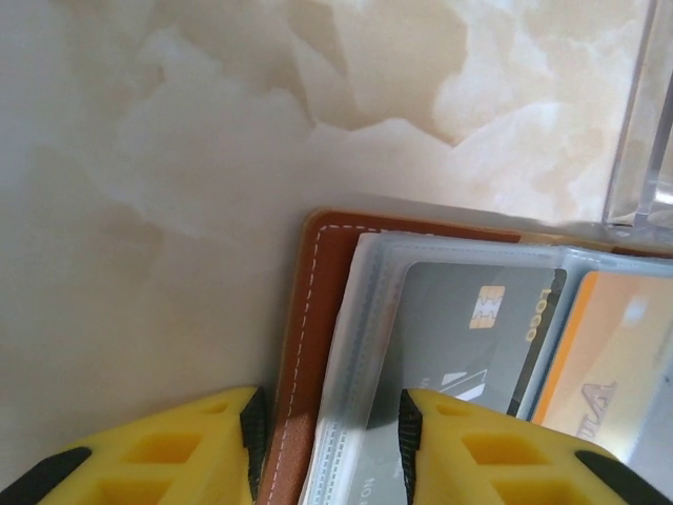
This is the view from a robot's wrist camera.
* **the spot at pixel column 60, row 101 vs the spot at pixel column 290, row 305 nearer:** spot at pixel column 60, row 101
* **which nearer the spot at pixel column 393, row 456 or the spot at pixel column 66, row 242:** spot at pixel column 66, row 242
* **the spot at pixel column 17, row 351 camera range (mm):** 69
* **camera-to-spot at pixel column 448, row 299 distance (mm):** 93
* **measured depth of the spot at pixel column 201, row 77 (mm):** 67
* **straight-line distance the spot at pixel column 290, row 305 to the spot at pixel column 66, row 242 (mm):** 42
